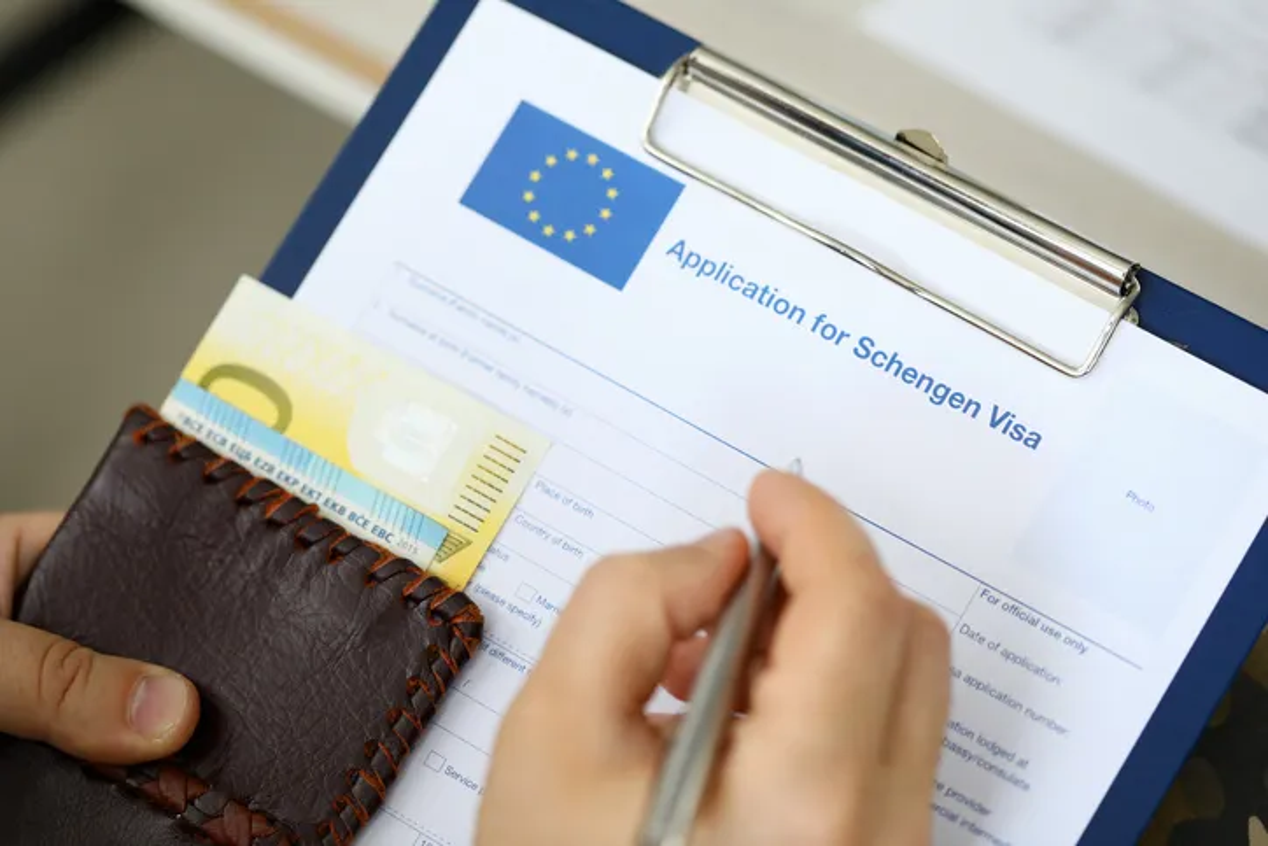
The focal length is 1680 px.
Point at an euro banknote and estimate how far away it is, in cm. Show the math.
Location: (368, 417)
Edge pixels: (211, 326), (512, 505)
Span in pixels = √((512 - 211)² + (505 - 326)²) = 350 px
Physical span ≈ 7.7 cm
Depth = focal length · physical span / span in pixels = 1680 · 7.7 / 350 = 37.0 cm
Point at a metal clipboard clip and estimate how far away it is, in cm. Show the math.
Location: (913, 177)
Edge pixels: (664, 76), (1134, 314)
Span in pixels = √((1134 - 664)² + (314 - 76)²) = 527 px
Physical span ≈ 11.6 cm
Depth = focal length · physical span / span in pixels = 1680 · 11.6 / 527 = 37.0 cm
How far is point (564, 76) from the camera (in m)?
0.381
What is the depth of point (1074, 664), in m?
0.348
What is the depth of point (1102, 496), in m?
0.354
